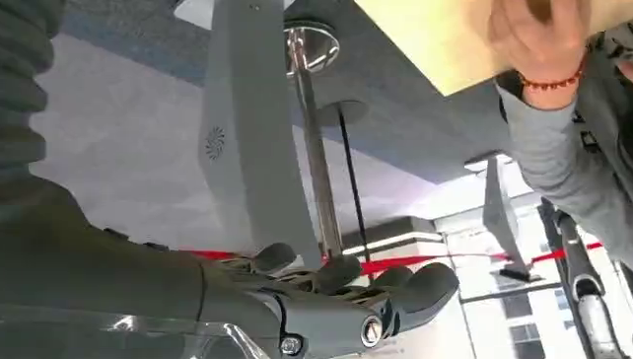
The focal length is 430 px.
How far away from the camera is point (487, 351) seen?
431.7cm

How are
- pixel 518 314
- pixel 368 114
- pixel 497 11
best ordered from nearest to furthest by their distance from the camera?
pixel 497 11 < pixel 368 114 < pixel 518 314

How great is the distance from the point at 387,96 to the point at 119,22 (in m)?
1.204

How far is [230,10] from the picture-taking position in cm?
114.6

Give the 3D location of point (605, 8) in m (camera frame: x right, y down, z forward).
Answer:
(0.290, -0.172, 0.414)

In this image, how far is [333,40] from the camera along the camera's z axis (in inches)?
60.18

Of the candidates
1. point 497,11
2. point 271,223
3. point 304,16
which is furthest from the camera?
point 304,16

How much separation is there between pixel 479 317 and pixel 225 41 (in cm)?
418.6

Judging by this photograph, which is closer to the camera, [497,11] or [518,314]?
[497,11]

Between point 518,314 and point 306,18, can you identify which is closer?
point 306,18

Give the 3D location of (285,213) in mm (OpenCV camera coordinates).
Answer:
(-77, 85, 1079)

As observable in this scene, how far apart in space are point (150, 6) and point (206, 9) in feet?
0.542

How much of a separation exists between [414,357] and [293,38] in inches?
147.78

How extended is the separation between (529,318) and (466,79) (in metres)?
4.465

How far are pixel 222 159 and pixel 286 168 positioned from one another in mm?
166

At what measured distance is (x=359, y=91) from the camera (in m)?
1.967

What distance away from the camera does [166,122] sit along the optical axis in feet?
6.389

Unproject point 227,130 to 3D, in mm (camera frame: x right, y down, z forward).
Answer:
(-226, -125, 1093)

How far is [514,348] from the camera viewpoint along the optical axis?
4220mm

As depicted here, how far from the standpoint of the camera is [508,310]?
14.091ft

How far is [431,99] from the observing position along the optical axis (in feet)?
7.069

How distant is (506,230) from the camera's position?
10.120 ft
